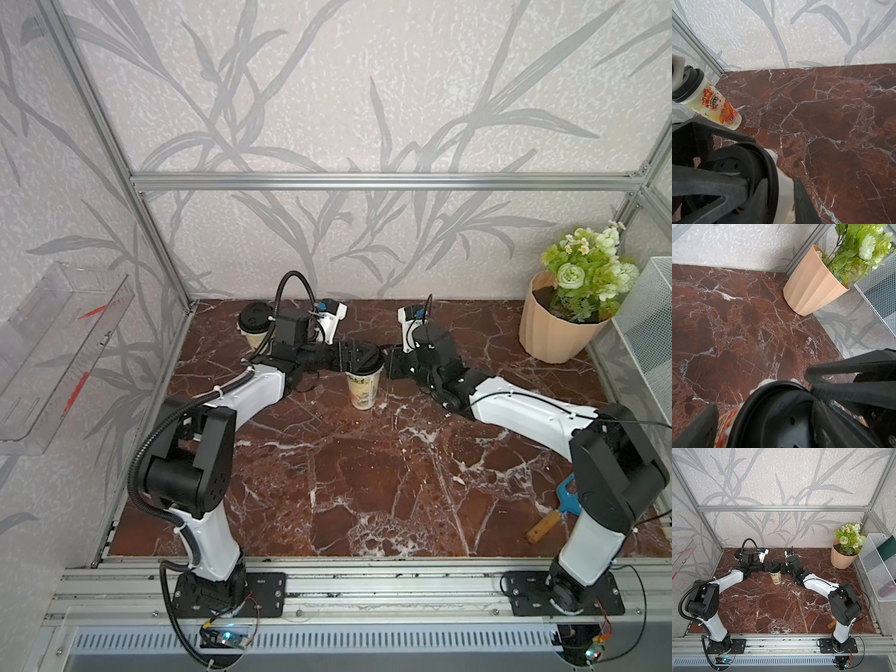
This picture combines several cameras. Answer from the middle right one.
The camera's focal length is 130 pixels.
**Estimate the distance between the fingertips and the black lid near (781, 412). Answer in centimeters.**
My estimate: 1.9 centimeters.

